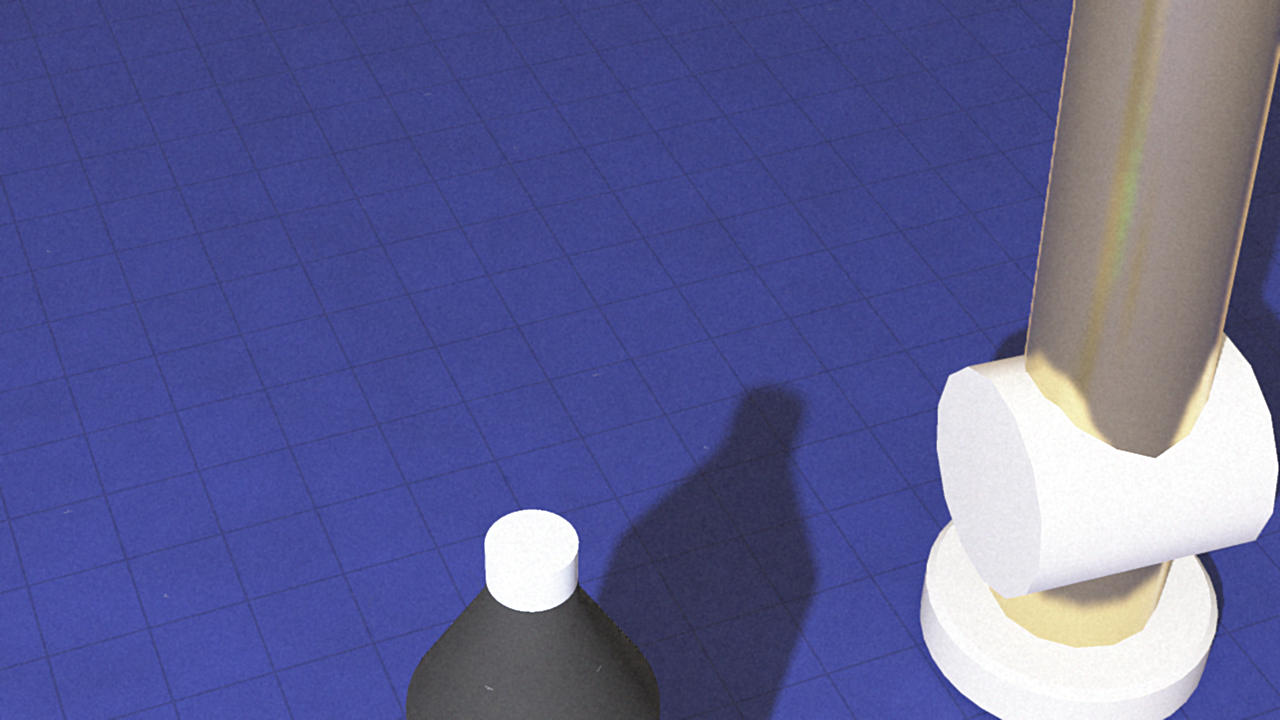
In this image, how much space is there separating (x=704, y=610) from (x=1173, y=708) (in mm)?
234

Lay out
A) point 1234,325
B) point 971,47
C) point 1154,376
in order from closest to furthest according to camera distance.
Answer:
point 1154,376, point 1234,325, point 971,47

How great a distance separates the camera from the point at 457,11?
150.4 cm

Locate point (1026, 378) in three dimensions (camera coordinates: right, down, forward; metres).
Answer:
(0.173, 0.008, 0.967)

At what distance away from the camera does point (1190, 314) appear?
2.984 ft

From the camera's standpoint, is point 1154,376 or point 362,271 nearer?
point 1154,376

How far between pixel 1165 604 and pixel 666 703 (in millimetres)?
249

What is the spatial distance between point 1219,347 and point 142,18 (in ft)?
2.69

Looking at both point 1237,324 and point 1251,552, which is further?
point 1237,324

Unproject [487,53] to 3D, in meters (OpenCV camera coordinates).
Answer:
(-0.104, -0.208, 1.466)

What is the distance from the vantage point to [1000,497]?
0.98m

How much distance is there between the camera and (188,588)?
1093 millimetres

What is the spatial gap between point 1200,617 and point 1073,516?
144mm

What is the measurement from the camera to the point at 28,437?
3.848ft

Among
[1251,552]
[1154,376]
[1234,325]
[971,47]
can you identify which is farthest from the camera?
[971,47]

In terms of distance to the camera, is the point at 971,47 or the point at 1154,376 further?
the point at 971,47

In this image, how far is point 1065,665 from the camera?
1024 mm

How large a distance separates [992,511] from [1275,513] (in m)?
0.24

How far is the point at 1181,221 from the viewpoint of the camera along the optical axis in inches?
34.55

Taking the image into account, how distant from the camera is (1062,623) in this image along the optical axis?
40.35 inches

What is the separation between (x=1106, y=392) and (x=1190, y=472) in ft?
0.20

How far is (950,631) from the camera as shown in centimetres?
104.2

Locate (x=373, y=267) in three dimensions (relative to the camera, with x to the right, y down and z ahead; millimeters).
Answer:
(-159, -55, 1290)
